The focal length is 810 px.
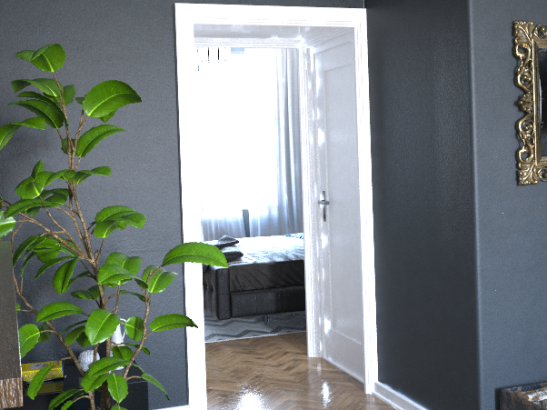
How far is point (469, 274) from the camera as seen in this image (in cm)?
379

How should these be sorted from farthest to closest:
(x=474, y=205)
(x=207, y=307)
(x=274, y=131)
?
(x=274, y=131)
(x=207, y=307)
(x=474, y=205)

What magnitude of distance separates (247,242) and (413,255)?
3.30m

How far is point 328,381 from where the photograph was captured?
16.8 feet

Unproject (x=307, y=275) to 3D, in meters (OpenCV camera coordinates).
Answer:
(0.24, 0.49, 5.70)

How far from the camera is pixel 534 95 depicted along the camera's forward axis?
3742 mm

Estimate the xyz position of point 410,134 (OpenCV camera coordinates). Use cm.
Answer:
(73, -38, 426)

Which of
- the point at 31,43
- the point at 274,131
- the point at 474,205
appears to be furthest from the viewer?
the point at 274,131

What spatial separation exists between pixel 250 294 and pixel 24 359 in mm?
2454

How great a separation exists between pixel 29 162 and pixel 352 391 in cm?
230

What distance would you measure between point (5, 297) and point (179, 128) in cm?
274

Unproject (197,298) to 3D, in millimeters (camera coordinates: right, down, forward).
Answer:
(-415, 511, 4452)

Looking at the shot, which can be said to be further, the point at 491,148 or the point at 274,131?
the point at 274,131

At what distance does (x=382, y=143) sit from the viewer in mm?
4586

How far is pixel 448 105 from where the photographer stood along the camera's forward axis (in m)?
3.87

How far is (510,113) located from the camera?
3745 millimetres

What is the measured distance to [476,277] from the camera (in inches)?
147

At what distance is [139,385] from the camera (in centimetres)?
388

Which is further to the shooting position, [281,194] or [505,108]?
[281,194]

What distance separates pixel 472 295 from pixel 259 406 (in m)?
1.53

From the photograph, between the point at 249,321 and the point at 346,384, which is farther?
the point at 249,321

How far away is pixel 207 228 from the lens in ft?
29.9

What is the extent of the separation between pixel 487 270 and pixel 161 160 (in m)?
1.81
